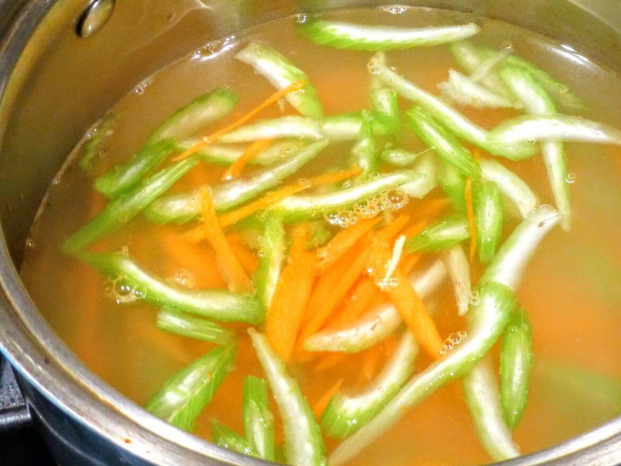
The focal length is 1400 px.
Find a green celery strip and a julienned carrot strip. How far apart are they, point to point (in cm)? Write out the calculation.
Green celery strip: at (440, 369), depth: about 37.7 cm
Julienned carrot strip: at (276, 199), depth: about 41.0 cm
Gap in the image plane: about 6.5 cm
Depth gap = 41.0 - 37.7 = 3.3 cm
Total distance = sqrt(gap in the image plane^2 + depth gap^2) = sqrt(6.5^2 + 3.3^2) = 7.3 cm
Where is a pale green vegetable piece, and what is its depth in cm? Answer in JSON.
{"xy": [291, 410], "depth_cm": 36.7}
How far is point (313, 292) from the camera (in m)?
0.390
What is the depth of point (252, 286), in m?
0.393
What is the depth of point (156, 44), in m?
0.444
